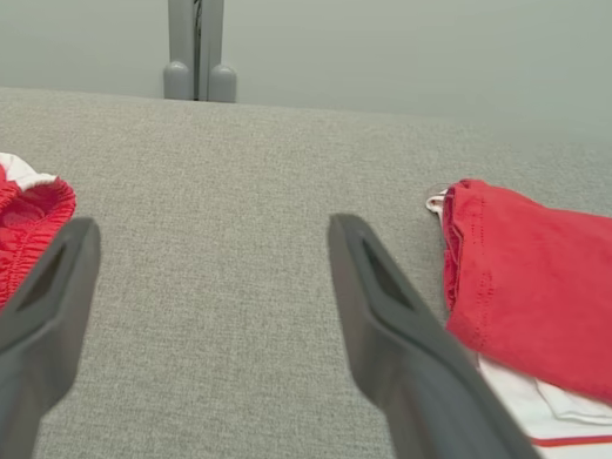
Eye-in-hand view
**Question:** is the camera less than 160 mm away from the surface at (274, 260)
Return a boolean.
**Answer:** False

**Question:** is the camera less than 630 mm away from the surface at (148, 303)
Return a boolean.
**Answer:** True

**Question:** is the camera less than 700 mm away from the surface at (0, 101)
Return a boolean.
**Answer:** True

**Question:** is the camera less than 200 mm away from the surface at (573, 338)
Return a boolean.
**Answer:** False

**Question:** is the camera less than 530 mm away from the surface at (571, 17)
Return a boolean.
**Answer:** False

